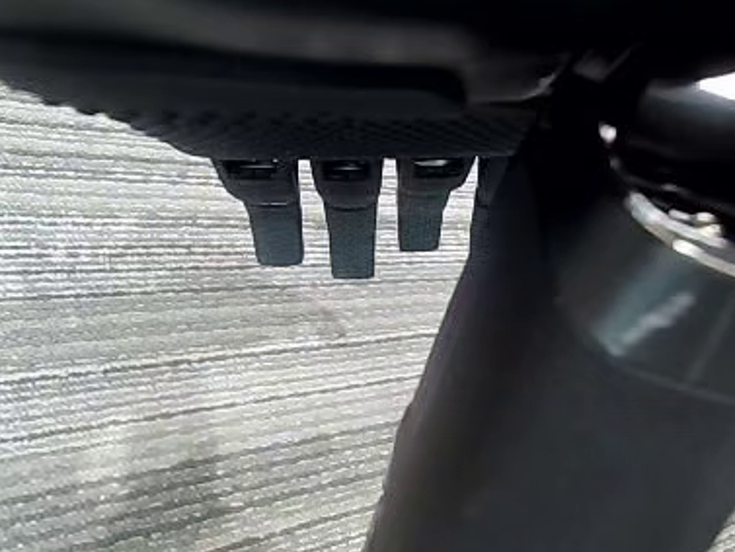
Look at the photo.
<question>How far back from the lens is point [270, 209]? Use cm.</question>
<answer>about 14.1 centimetres</answer>
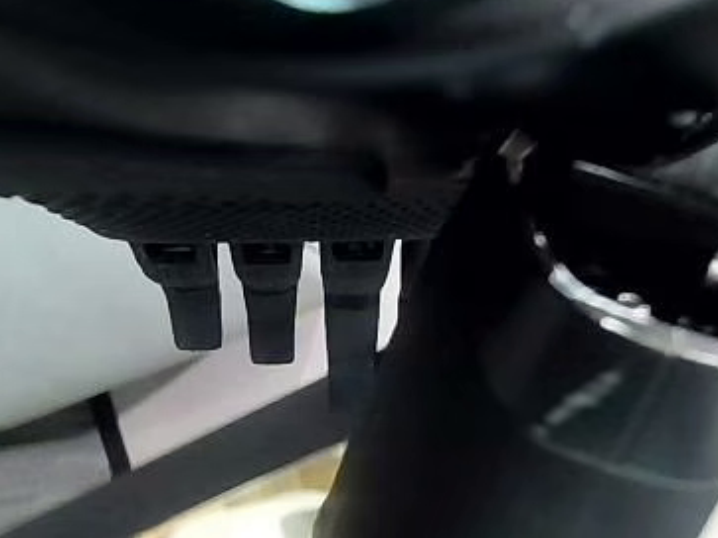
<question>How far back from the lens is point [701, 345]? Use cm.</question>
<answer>about 5.0 centimetres</answer>
